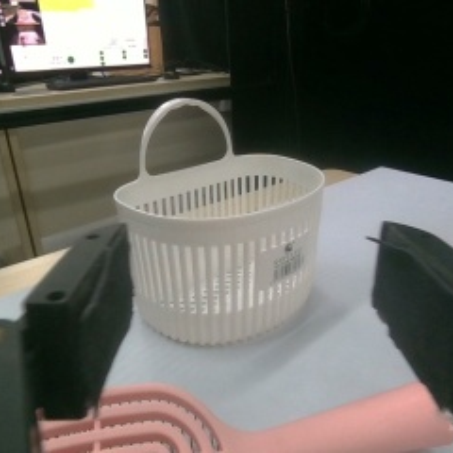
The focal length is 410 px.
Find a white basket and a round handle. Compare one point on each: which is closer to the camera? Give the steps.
White basket: pixel (219, 280), depth ~ 25.9 cm
Round handle: pixel (178, 102), depth ~ 31.4 cm
Depths: 25.9 < 31.4
Answer: white basket
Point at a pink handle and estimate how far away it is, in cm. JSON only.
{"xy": [391, 421], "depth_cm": 19.1}
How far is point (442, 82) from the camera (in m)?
1.14
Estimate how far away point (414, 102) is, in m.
1.23
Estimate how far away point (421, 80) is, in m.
1.20
